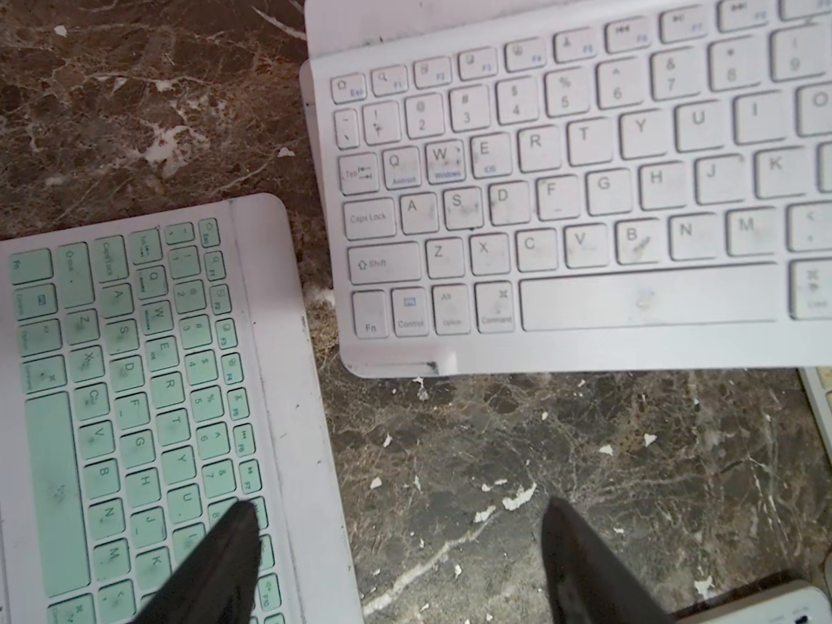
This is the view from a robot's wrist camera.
how far forward along the gripper's axis is the lengthwise mint keypad seen at <143, 429> relative to the finger tips Around 9.8 centimeters forward.
can u tell if the lengthwise mint keypad seen at <143, 429> is left or right of gripper Confirmed: left.
